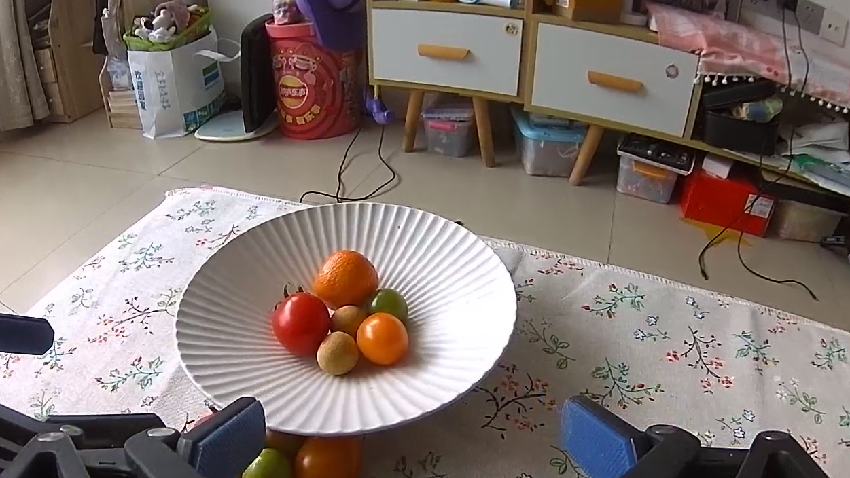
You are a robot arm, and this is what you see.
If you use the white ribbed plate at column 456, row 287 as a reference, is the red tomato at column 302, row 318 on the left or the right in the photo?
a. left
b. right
a
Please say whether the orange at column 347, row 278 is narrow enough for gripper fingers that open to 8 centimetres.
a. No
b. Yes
b
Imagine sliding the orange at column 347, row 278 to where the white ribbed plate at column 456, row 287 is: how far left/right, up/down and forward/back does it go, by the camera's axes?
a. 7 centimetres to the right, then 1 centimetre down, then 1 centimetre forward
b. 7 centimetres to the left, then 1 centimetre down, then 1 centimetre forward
a
